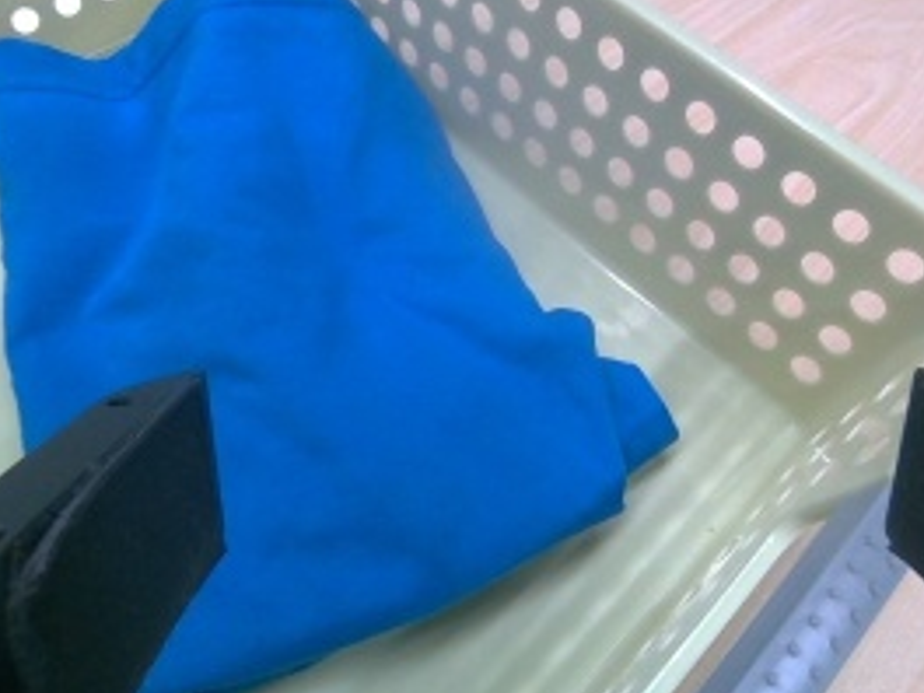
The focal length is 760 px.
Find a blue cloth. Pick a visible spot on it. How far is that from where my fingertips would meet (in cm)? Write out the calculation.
Where the fingertips would meet: pixel (545, 397), depth ~ 11.2 cm
Blue cloth: pixel (246, 236), depth ~ 20.5 cm
Forward = object depth - fingertip depth = 20.5 - 11.2 = 9.3 cm
Right of the fingertips ~ -7.2 cm
Down from the fingertips ~ -3.8 cm
Straight-line distance = sqrt(forward**2 + right**2 + down**2) = sqrt(9.3**2 + (-7.2)**2 + (-3.8)**2) = 12.4 cm
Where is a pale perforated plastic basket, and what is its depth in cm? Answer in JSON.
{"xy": [771, 274], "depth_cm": 20.2}
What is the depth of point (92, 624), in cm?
6.7
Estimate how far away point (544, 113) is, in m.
0.23
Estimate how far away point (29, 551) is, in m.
0.06
